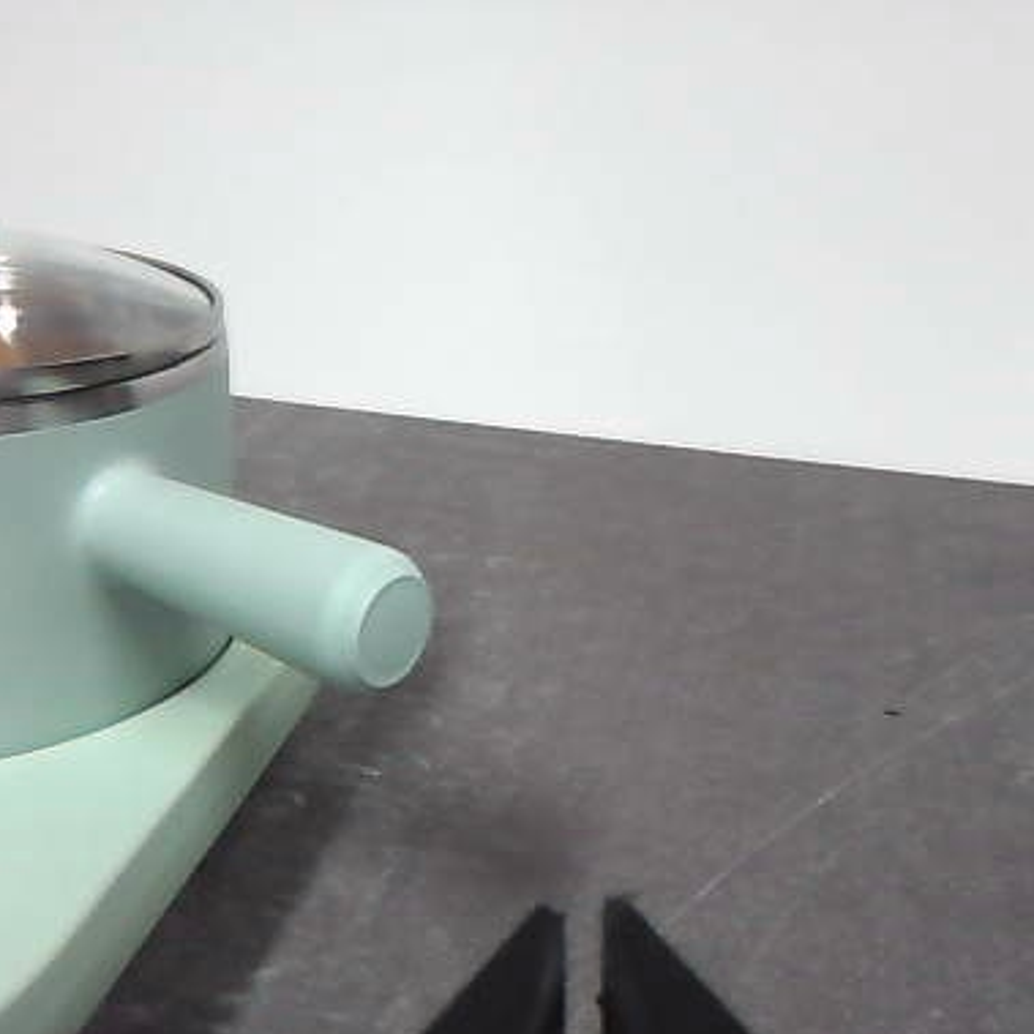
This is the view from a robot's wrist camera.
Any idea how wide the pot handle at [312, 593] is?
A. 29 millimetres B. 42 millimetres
A

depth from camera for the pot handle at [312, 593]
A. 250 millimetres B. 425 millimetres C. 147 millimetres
A

